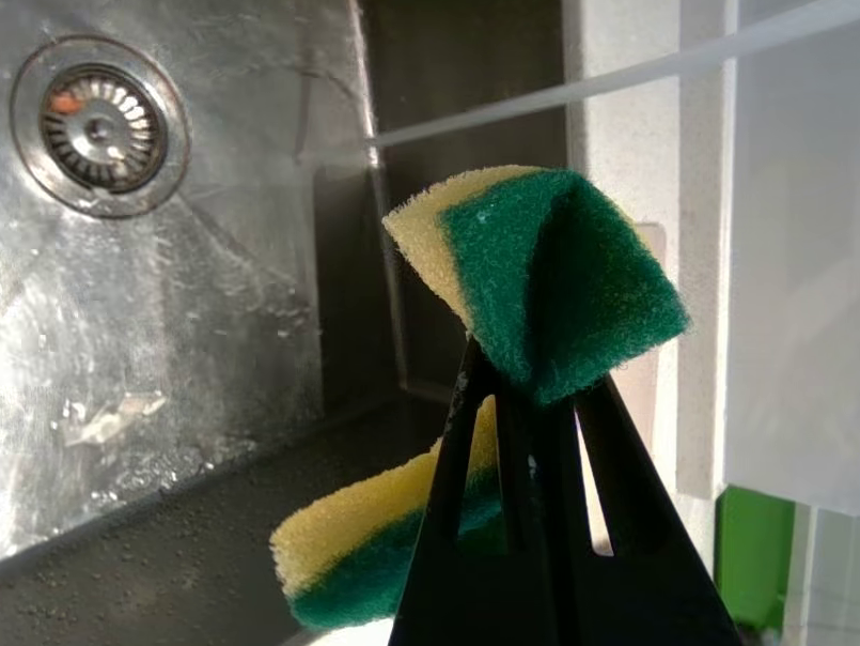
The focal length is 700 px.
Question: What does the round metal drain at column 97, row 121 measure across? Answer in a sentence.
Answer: The span of the round metal drain at column 97, row 121 from edge to edge is 11.2 cm.

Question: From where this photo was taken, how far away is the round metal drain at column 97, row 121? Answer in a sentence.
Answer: Relative to the camera, the round metal drain at column 97, row 121 sits at a depth of 47.1 cm.

